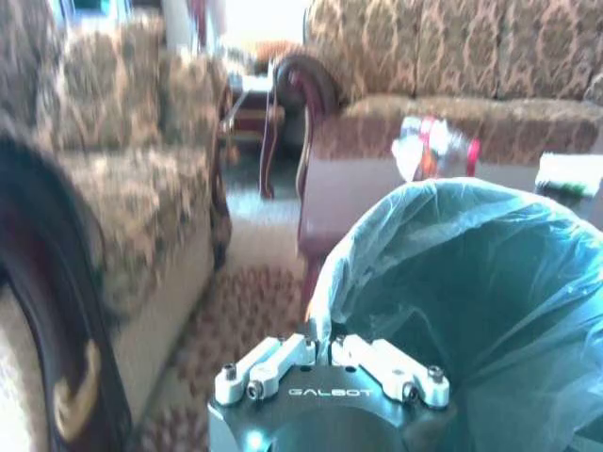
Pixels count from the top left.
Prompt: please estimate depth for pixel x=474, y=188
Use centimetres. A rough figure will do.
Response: 23 cm

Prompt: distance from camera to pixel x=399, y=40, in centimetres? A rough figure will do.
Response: 207 cm

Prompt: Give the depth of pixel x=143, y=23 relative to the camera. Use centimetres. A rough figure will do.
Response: 110 cm

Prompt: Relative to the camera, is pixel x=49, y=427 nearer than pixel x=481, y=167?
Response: yes

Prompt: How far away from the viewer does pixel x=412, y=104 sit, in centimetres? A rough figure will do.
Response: 179 cm

